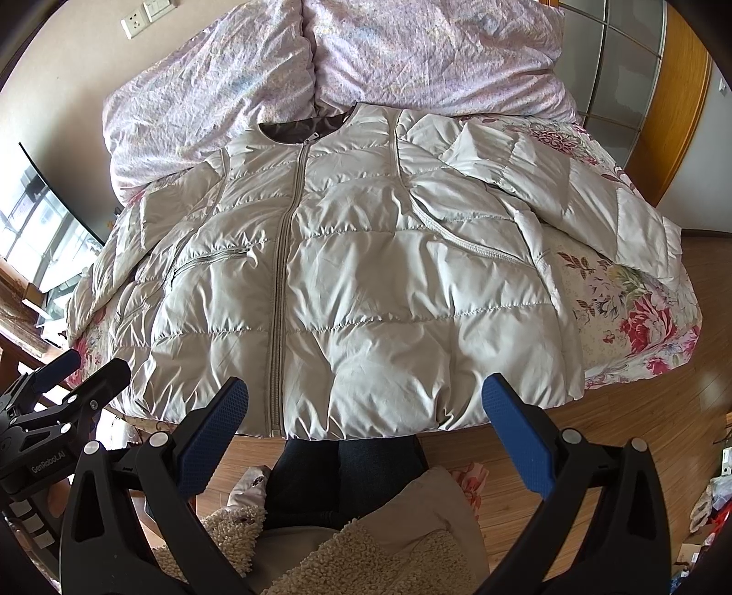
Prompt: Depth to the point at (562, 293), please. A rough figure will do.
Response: 8 in

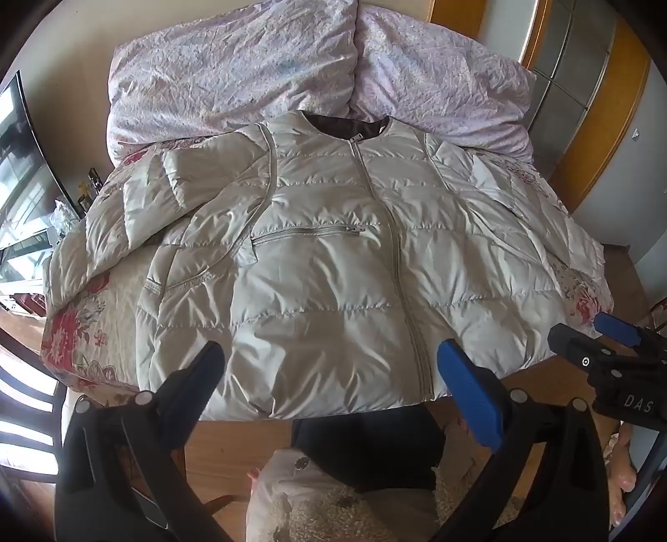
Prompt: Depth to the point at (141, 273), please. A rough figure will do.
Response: 11 in

